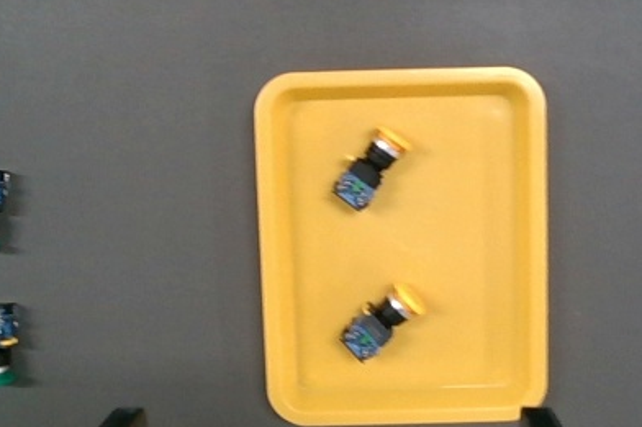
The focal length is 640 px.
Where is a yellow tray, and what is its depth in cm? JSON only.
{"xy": [454, 221], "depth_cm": 61.3}
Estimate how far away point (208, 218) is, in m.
0.62
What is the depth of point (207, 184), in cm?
61.6
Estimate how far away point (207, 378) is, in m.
0.63
